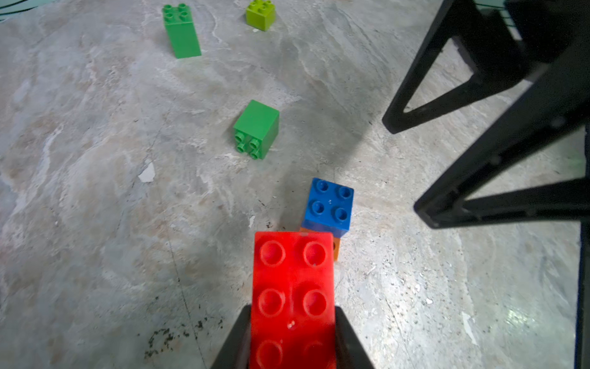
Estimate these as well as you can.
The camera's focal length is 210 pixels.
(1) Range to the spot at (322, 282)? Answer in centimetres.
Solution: I'd estimate 8.2 centimetres.
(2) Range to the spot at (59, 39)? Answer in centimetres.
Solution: I'd estimate 27.5 centimetres.
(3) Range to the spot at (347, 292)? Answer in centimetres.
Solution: I'd estimate 18.4 centimetres.
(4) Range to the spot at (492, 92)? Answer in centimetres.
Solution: I'd estimate 14.8 centimetres.
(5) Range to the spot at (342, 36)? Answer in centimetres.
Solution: I'd estimate 34.3 centimetres.
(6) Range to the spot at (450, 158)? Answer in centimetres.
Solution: I'd estimate 26.1 centimetres.
